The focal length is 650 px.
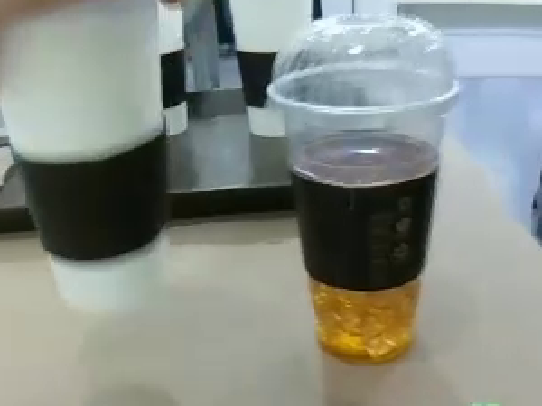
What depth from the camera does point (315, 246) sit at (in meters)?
0.320

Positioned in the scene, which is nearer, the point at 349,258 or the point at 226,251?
the point at 349,258

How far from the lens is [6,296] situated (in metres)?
0.436

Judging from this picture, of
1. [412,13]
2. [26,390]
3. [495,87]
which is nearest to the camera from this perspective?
[26,390]

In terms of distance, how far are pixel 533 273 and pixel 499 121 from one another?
3.147 metres

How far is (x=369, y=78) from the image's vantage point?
275 millimetres

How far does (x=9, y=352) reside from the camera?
37.6 centimetres

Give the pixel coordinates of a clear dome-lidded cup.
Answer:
(367, 224)

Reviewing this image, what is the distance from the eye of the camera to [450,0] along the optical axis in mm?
1592

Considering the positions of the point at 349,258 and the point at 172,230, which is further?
the point at 172,230

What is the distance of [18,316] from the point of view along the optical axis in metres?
0.414

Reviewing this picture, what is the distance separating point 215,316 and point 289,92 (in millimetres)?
166

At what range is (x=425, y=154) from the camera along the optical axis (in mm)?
291

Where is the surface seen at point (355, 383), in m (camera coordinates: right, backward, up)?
(0.044, -0.333, -0.095)

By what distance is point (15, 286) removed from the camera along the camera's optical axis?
448 millimetres

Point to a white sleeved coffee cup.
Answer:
[91, 168]

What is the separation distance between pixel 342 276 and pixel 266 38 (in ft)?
1.144

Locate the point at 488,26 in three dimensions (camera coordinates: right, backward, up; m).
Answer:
(0.583, -1.660, 0.483)

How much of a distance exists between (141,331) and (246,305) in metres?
0.067
